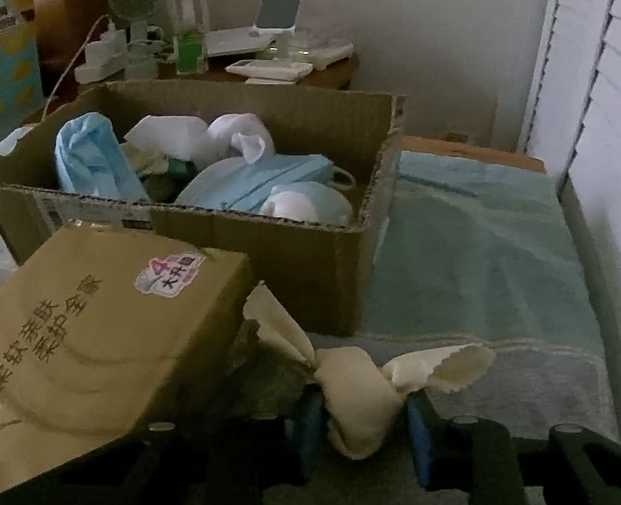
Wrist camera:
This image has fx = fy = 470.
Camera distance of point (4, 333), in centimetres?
13.9 cm
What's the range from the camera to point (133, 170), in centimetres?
25.4 cm
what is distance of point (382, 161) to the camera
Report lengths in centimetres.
20.8 cm
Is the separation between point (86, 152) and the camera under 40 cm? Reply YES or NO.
YES
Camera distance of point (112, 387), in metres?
0.124 m
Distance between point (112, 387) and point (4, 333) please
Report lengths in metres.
0.054 m
